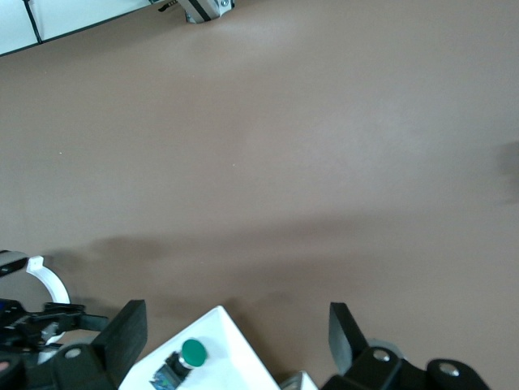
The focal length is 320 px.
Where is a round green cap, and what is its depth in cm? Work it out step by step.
Pixel: (193, 351)
Edge pixels: (183, 343), (203, 363)
Size in pixels = √((203 − 183)² + (363 − 343)²) = 28 px
True size ≈ 3.8 cm
Depth = focal length × true size / size in pixels = 320 × 3.8 / 28 = 43.4 cm
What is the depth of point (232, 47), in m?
0.483
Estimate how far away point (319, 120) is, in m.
0.460
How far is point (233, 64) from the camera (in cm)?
48.3
